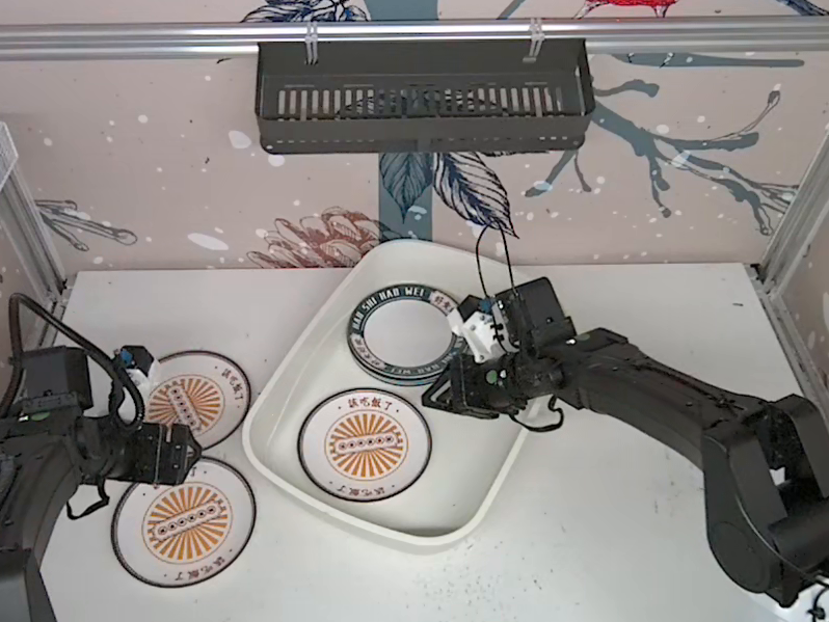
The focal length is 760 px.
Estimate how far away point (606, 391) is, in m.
0.691
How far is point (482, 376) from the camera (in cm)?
87.4
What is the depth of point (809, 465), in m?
0.556
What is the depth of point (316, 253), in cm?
125.4
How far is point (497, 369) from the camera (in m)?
0.862
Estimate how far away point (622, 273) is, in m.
1.256
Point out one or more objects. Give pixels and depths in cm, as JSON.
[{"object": "black hanging wire basket", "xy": [356, 103], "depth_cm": 106.9}]
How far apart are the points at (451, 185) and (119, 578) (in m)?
0.721
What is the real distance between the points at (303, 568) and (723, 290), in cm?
79.9
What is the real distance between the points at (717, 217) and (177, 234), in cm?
86.7
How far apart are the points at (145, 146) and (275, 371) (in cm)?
39.0
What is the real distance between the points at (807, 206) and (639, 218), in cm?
24.2
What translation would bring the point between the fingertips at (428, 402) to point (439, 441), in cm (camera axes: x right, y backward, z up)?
1.9, -5.3, -5.8
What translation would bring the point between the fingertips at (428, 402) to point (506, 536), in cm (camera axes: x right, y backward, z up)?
9.6, 1.9, -16.7
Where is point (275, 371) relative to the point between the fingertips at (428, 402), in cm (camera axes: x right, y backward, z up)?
-20.0, -3.5, 3.8
